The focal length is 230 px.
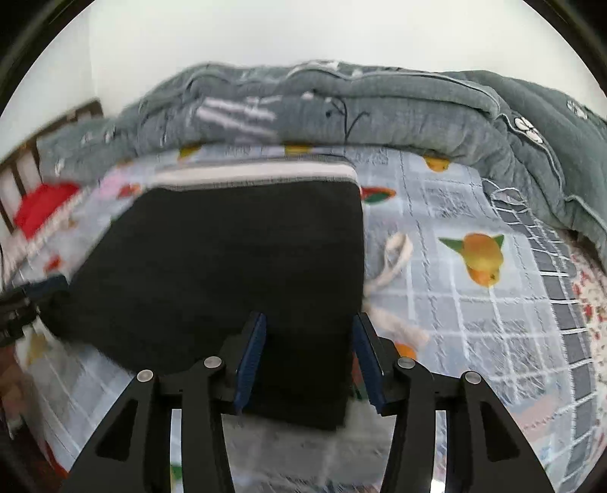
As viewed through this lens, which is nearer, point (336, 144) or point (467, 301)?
point (467, 301)

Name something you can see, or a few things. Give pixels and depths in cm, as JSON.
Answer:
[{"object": "pants", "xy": [227, 266], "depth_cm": 15.7}, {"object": "white drawstring", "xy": [394, 258], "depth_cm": 20.2}]

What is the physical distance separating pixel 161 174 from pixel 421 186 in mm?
393

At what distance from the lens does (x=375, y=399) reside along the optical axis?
0.219 ft

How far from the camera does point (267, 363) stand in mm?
113

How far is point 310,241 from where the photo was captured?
166 millimetres

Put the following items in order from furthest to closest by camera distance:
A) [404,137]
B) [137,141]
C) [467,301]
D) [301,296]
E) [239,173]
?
[137,141]
[404,137]
[239,173]
[467,301]
[301,296]

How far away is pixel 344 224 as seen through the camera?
6.86 inches

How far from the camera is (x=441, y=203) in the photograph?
0.283m

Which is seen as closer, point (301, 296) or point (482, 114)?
point (301, 296)

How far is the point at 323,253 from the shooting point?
159mm

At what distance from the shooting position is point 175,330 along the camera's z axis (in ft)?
0.410

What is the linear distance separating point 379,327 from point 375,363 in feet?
0.270

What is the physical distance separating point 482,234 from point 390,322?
156 mm

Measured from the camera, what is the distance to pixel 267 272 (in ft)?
0.494

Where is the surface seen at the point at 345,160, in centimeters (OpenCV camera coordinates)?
(4.1, -10.6, 23.6)

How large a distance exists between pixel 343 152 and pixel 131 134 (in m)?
0.586

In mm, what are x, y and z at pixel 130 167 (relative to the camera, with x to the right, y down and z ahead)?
(-458, -235, 443)
